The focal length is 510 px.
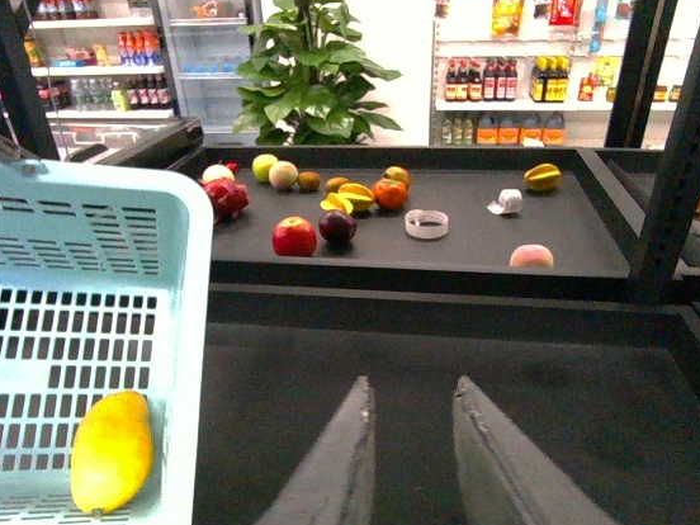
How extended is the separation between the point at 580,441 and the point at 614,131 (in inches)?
57.88

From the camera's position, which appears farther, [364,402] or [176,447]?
[176,447]

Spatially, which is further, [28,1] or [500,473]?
[28,1]

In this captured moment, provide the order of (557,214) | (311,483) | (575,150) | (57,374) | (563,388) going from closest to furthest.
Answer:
(311,483) < (57,374) < (563,388) < (557,214) < (575,150)

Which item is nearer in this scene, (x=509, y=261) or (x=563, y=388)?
(x=563, y=388)

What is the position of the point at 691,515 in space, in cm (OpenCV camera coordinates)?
(37.3, 27.6, 53.0)

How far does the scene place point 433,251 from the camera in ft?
3.532

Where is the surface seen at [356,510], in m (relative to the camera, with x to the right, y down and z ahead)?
(0.001, 0.034, 0.068)

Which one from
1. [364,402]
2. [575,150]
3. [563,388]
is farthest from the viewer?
[575,150]

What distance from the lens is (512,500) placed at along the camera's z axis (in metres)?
0.066

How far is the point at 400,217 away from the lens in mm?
1238

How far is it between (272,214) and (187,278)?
924 millimetres

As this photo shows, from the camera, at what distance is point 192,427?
1.100 ft

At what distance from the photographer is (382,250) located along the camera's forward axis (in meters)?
1.096

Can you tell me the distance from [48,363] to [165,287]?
0.432 feet

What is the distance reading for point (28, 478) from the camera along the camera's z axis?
18.10 inches

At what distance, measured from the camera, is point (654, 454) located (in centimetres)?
59.7

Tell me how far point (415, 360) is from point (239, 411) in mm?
270

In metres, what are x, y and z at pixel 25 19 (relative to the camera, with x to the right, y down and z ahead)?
(-0.485, -0.364, 0.771)

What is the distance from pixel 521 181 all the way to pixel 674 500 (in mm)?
977

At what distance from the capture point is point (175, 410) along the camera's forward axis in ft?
1.106

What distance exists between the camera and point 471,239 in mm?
1117

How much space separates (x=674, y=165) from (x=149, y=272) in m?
0.675
